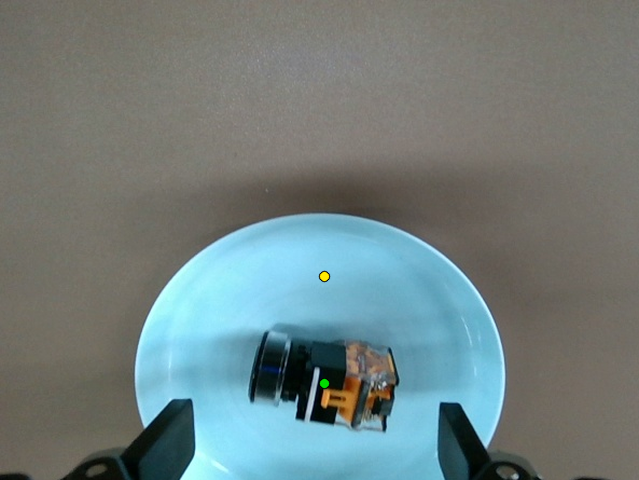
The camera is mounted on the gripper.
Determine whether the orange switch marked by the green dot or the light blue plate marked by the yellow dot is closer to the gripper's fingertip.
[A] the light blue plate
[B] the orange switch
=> B
